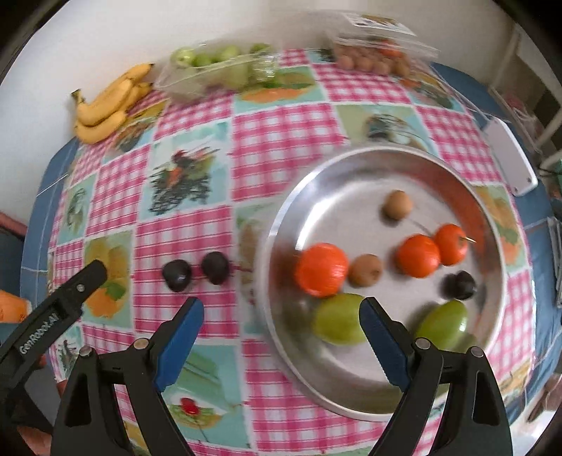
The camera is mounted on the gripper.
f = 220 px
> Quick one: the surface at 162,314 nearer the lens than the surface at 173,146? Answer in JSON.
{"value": true}
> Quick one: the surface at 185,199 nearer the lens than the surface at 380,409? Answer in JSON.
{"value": false}
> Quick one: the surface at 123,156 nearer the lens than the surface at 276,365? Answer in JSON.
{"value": false}
